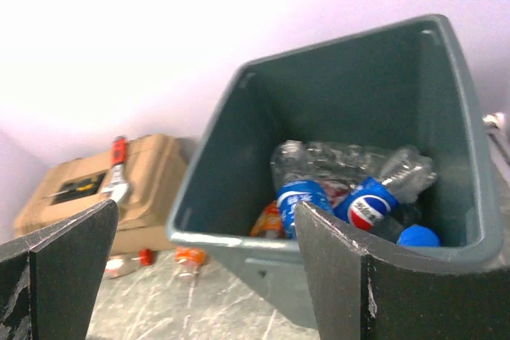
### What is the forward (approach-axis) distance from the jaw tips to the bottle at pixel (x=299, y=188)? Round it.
16 cm

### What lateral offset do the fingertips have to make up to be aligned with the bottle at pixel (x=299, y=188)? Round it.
Right: 11 cm

